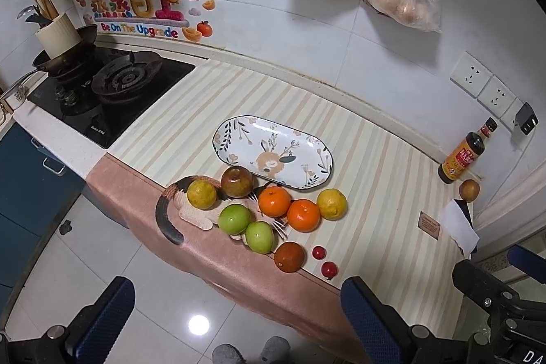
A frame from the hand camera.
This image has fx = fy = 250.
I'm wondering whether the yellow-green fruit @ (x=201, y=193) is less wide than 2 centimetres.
No

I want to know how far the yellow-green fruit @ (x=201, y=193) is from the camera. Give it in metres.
Approximately 0.479 metres.

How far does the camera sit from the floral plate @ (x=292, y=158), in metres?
Roughly 0.563 metres.

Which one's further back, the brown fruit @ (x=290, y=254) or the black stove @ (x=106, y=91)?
That's the black stove.

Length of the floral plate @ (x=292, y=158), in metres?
Approximately 0.280 metres.

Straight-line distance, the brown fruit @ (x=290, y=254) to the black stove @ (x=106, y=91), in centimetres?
71.7 centimetres or so.

